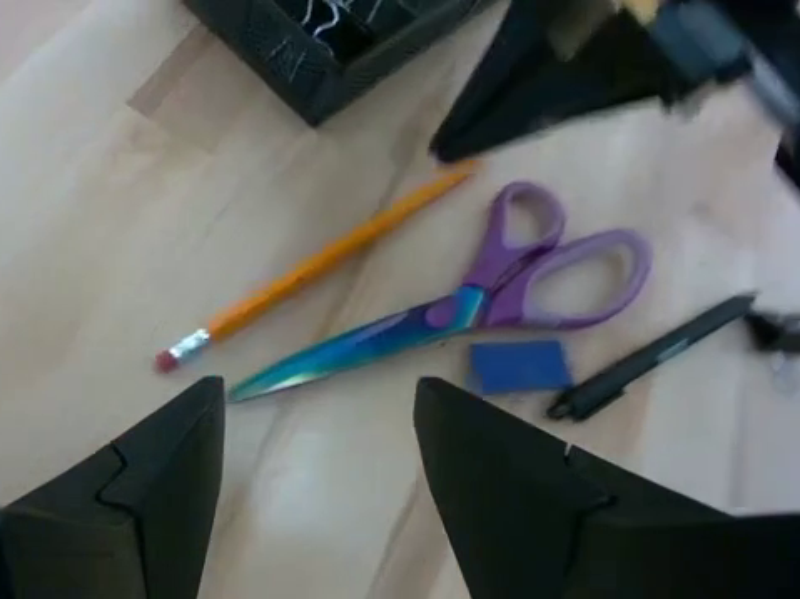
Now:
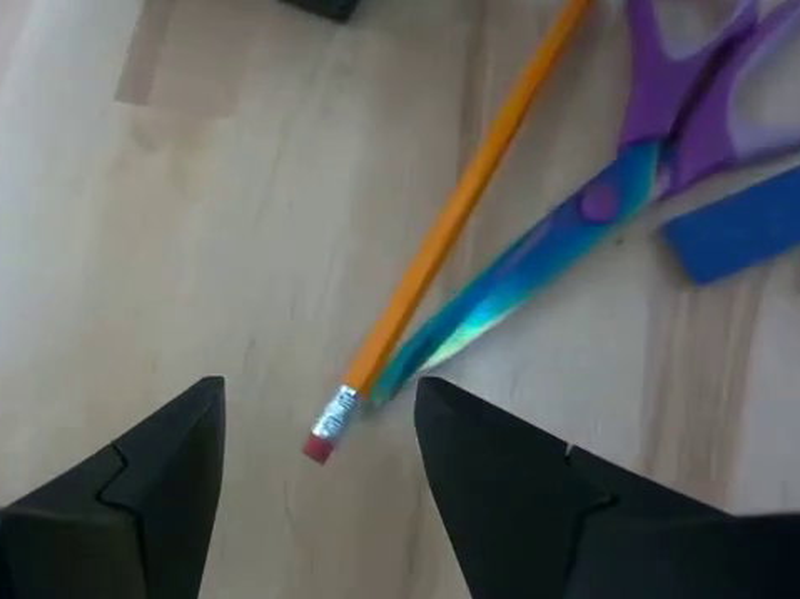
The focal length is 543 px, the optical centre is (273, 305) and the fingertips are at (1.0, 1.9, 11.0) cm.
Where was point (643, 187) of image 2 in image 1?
[466, 317]
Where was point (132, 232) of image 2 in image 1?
[101, 205]
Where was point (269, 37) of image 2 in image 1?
[259, 113]
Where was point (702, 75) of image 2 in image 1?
[520, 262]
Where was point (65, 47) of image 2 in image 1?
[101, 49]
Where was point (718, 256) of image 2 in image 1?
[498, 378]
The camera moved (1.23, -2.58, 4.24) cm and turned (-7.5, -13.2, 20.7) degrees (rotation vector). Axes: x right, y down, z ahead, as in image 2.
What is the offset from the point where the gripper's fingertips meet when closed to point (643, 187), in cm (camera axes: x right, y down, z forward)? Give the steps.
Same point in image 1: (466, 317)
Lens distortion: small
Without the rotation = (466, 317) rotated by (7.5, 13.2, -20.7) degrees = (601, 141)
Disparity in y = 141 - 187 = -46 px
Pixels from centre = 141 - 305 = -164 px
Depth = (focal length * move down - pixels from centre * move ahead) / disparity = (543 * (-2.58) - (-164) * 4.24) / (-46) = (-1400.94 - (-695.36)) / (-46) = -705.58 / (-46) = 15.3 cm
Right of the camera ~ 10.6 cm
Down from the camera ~ -3.4 cm
Offset = (right, down, depth) - fingertips = (10.6, -3.4, 15.3) - (1.0, 1.9, 11.0) = (9.6, -5.3, 4.3) cm
Would closing now pinch that exact spot? no
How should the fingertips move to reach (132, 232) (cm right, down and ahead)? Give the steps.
Same point in image 1: (101, 205)
Lens distortion: small
Without the rotation = (101, 205) rotated by (7.5, 13.2, -20.7) degrees = (191, 182)
Disparity in x = 191 - 132 = 59 px
Pixels from centre = 191 - 273 = -82 px
Depth = (focal length * move right - pixels from centre * move ahead) / disparity = (543 * 1.23 - (-82) * 4.24) / 59 = (667.89 - (-347.68)) / 59 = 1015.57 / 59 = 17.2 cm
Right of the camera = (x - centre x) * depth / focal length = (132 - 273) * 17.2 / 543 = -4.5 cm
Down from the camera = (y - centre y) * depth / focal length = (232 - 305) * 17.2 / 543 = -2.3 cm
Offset = (right, down, depth) - fingertips = (-4.5, -2.3, 17.2) - (1.0, 1.9, 11.0) = (-5.5, -4.2, 6.2) cm
Would closing now pinch that exact spot? no
